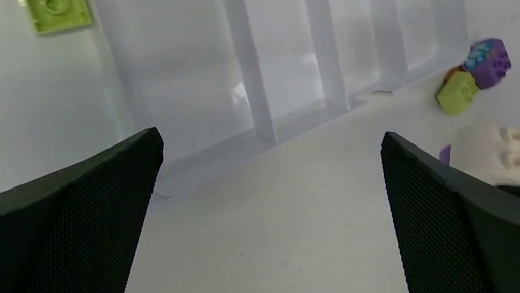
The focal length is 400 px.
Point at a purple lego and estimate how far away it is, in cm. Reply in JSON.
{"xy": [487, 64], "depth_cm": 47.4}
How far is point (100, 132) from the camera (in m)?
0.276
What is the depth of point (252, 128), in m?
0.344
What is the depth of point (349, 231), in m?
0.425
